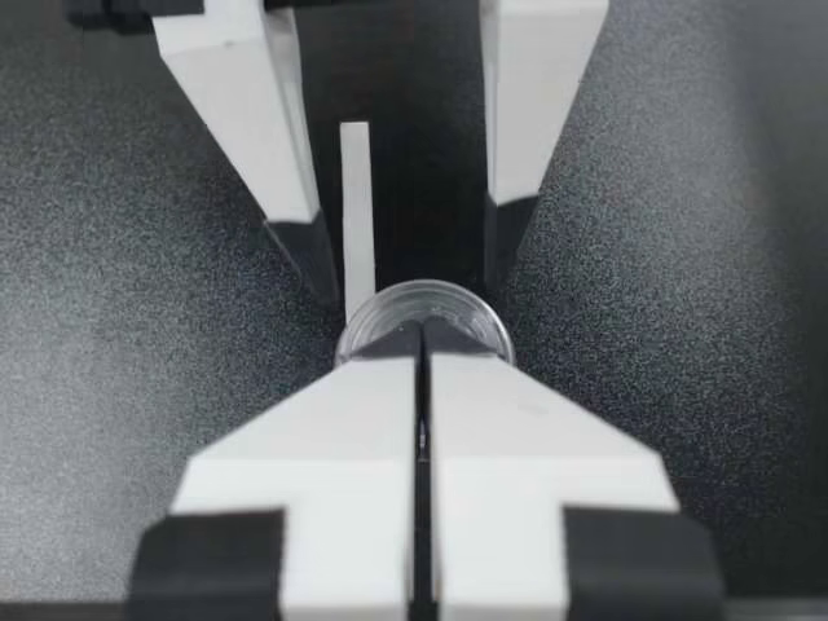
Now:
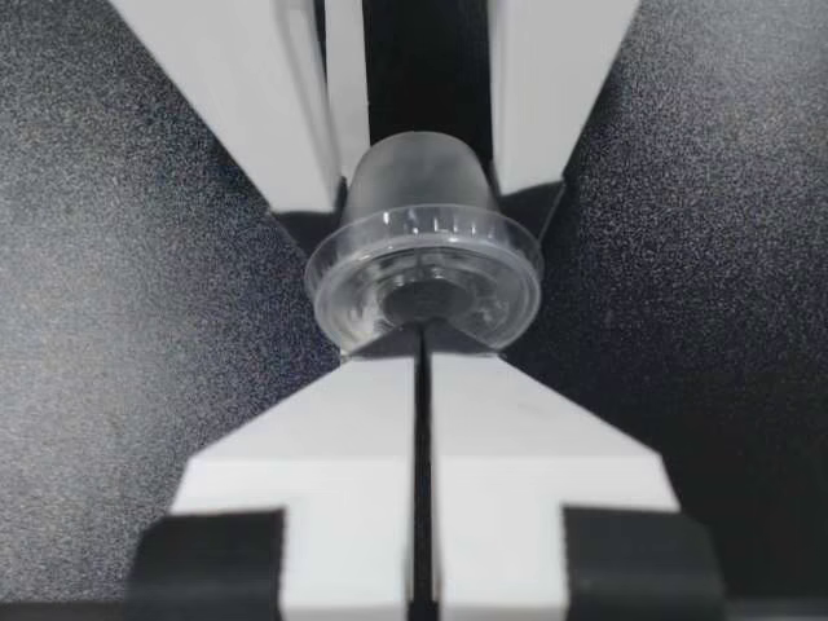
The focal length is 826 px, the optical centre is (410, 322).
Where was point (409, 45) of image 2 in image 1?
[410, 214]
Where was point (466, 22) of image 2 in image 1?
[453, 198]
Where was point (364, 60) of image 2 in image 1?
[375, 224]
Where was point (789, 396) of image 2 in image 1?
[704, 486]
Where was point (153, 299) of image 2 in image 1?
[205, 402]
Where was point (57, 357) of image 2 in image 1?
[127, 447]
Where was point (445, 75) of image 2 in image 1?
[437, 237]
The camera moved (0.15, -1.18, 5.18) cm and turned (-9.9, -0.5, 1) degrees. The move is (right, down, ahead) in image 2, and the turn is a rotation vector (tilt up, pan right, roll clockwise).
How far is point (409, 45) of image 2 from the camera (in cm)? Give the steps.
In image 1: (410, 214)
Lens distortion: small
Without the rotation = (410, 214) rotated by (9.9, 0.5, -1) degrees = (414, 64)
Disparity in y = 64 − 45 = 19 px
Pixels from centre = 64 − 322 = -258 px
Depth = (focal length × move down − pixels from centre × move ahead) ÷ disparity = (826 × (-1.18) − (-258) × 5.18) ÷ 19 = (-974.68 − (-1336.44)) ÷ 19 = 361.76 ÷ 19 = 19.0 cm
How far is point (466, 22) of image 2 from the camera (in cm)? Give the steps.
In image 1: (453, 198)
Lens distortion: small
Without the rotation = (453, 198) rotated by (9.9, 0.5, -1) degrees = (459, 46)
Disparity in y = 46 − 22 = 24 px
Pixels from centre = 46 − 322 = -276 px
Depth = (focal length × move down − pixels from centre × move ahead) ÷ disparity = (826 × (-1.18) − (-276) × 5.18) ÷ 24 = (-974.68 − (-1429.68)) ÷ 24 = 455 ÷ 24 = 19.0 cm
